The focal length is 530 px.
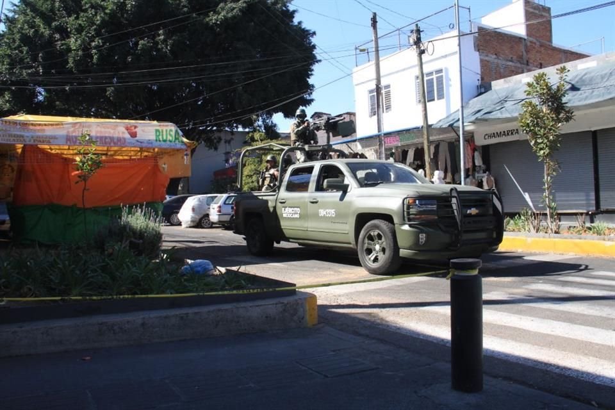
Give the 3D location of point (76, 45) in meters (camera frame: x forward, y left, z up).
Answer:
(27.70, 12.09, 8.37)

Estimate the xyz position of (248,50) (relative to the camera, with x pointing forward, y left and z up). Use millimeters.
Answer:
(29141, 3264, 8523)

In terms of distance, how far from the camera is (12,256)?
20.3 ft

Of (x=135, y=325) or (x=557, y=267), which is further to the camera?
(x=557, y=267)

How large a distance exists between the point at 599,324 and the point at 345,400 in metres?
3.37

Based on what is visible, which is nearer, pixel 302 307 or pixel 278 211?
pixel 302 307

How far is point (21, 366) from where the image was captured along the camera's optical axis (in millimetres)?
4363

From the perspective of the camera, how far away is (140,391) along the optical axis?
12.6 feet

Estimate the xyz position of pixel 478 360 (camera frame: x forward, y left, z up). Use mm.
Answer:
(3740, -1212, -1103)

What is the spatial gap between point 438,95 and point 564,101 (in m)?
9.18

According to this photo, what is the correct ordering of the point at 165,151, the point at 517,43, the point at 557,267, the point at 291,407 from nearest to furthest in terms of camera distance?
the point at 291,407 → the point at 557,267 → the point at 165,151 → the point at 517,43

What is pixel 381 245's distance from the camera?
8523mm

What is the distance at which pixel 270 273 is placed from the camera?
916 centimetres

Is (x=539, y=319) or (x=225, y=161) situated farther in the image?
(x=225, y=161)

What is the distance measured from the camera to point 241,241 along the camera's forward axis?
15.6 metres

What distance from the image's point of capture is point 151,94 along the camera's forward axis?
31.2 metres

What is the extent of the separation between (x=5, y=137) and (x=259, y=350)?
24.8 feet

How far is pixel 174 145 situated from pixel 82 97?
20692mm

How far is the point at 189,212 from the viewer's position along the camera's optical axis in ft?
75.1

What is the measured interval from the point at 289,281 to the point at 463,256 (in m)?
2.84

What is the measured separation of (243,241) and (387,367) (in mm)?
11695

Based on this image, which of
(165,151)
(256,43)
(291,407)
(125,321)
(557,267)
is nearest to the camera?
(291,407)

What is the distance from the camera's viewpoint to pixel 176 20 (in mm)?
28625
